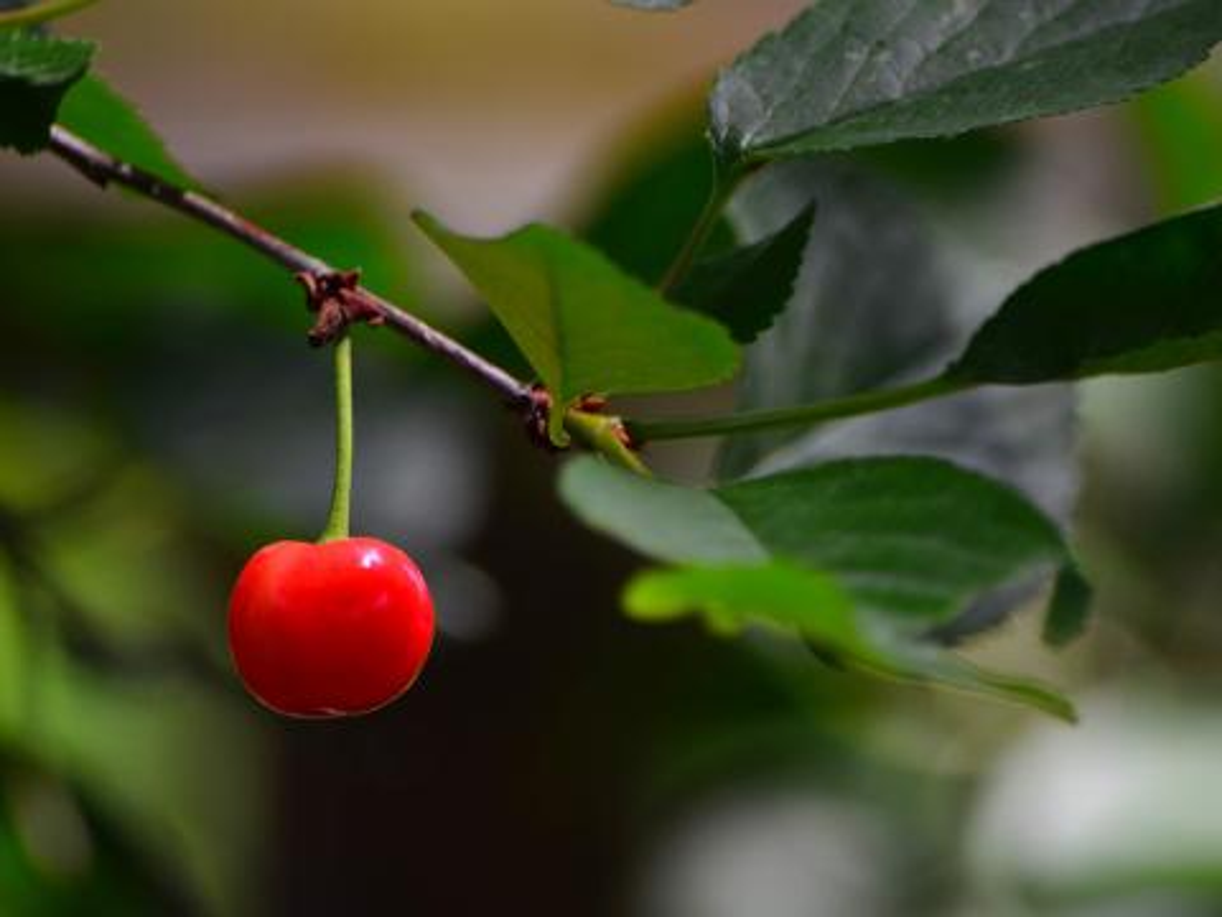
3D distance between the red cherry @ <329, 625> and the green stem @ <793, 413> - 5.1 cm
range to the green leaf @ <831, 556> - 24.1 cm
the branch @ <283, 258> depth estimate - 29.7 cm
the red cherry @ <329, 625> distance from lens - 28.3 cm
